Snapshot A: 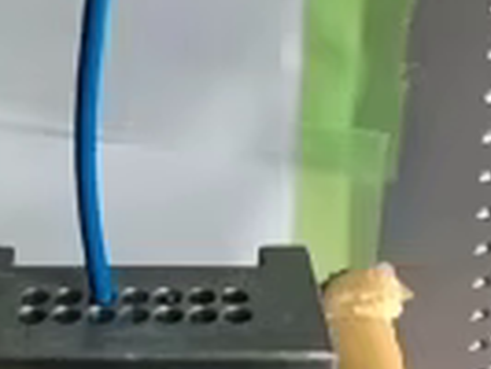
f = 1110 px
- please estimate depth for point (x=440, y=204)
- 19.4 in.
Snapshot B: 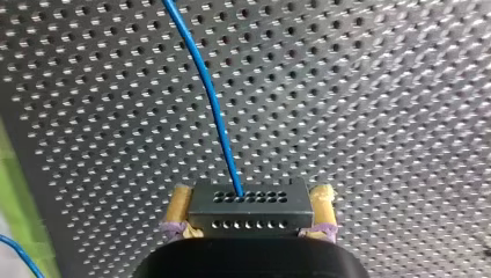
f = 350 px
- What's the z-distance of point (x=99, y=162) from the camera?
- 15.0 in.
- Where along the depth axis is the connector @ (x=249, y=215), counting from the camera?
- 4.5 in.
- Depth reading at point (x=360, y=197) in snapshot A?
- 19.7 in.
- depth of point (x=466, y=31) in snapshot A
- 17.3 in.
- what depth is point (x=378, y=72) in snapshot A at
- 18.1 in.
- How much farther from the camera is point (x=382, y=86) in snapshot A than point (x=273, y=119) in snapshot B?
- 4.3 in.
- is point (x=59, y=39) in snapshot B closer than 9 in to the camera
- No.
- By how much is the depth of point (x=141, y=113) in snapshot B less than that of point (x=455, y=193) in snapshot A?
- 5.4 in.
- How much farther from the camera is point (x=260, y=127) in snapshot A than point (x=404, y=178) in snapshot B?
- 4.2 in.
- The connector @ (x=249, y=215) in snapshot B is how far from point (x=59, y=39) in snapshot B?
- 11.5 in.
